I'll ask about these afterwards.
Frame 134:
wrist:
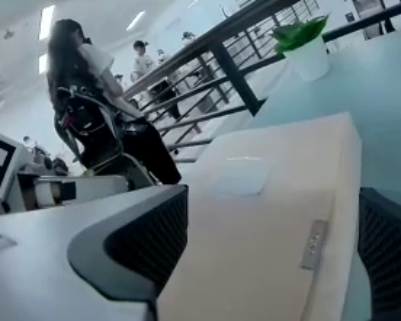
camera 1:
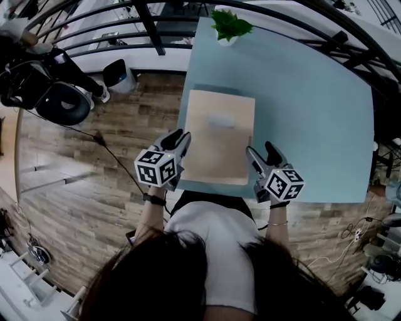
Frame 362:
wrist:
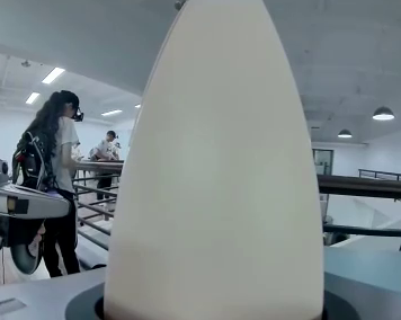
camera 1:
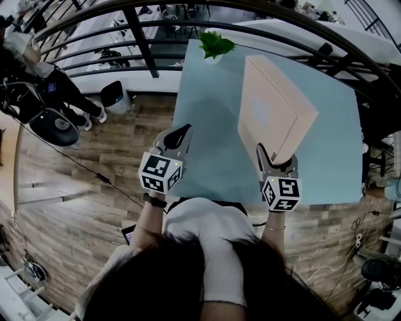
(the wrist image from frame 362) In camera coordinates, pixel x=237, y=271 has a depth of 5.0 centimetres.
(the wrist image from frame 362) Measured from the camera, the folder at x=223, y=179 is 6.0 centimetres away.
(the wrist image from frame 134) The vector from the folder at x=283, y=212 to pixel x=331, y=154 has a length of 7.1 centimetres.
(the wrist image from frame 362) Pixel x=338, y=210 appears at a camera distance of 485.9 centimetres.
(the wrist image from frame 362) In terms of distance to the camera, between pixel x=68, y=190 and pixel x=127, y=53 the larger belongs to pixel x=127, y=53.
